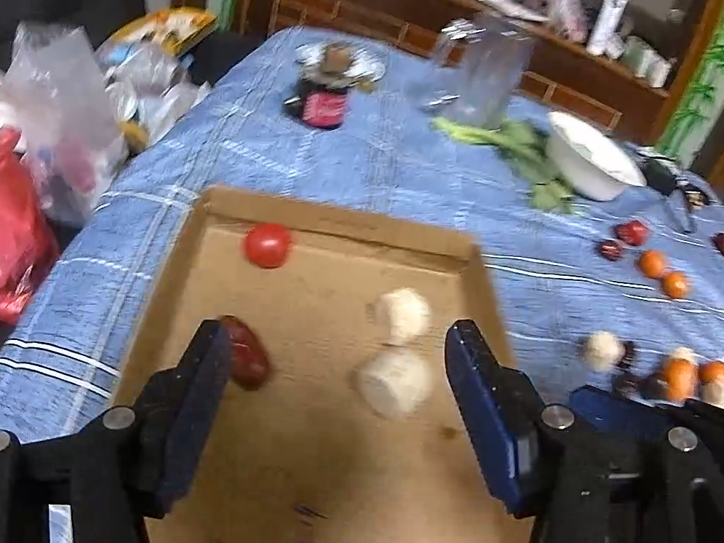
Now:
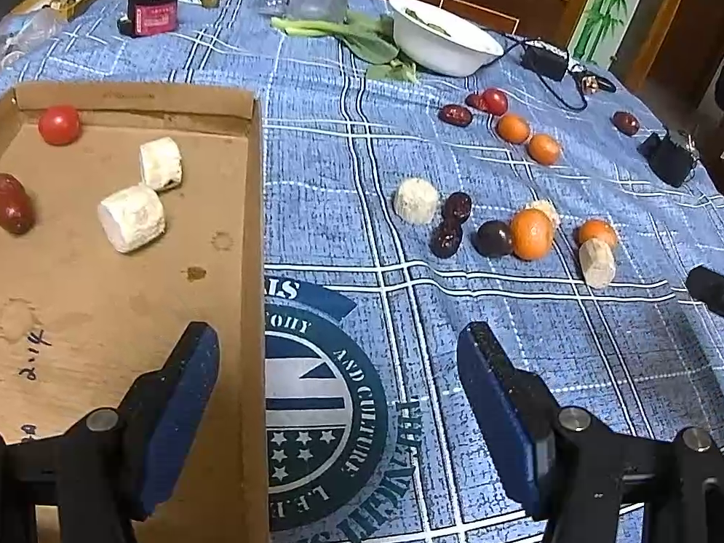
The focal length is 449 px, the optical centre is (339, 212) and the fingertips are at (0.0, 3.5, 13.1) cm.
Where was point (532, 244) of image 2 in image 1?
[682, 392]
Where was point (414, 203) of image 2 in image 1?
[602, 356]
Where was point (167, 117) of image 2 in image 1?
[384, 249]
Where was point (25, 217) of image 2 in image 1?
[265, 370]
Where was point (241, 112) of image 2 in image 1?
[460, 254]
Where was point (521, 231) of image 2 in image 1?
[675, 379]
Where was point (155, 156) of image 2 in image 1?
[406, 312]
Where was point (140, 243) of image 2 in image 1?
[413, 413]
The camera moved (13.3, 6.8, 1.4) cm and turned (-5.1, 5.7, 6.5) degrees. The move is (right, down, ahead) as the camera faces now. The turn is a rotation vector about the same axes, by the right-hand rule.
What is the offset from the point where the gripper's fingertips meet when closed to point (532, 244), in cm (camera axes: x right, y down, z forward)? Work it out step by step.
In image 1: (682, 392)
Lens distortion: too large to triangulate
Estimated depth ~ 28.8 cm
Right of the camera ~ 13.3 cm
Down from the camera ~ 2.3 cm
From the fingertips = (right, down, depth) - fingertips = (13.3, 2.3, 28.8) - (0.0, 3.5, 13.1) = (13.3, -1.2, 15.7) cm
Would closing now pinch that exact spot? no
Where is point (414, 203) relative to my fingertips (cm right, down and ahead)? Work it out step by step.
In image 1: (602, 356)
Lens distortion: too large to triangulate
Estimated depth ~ 29.8 cm
Right of the camera ~ 5.1 cm
Down from the camera ~ -0.5 cm
From the fingertips = (right, down, depth) - fingertips = (5.1, -0.5, 29.8) - (0.0, 3.5, 13.1) = (5.1, -4.0, 16.7) cm
Would closing now pinch that exact spot? no
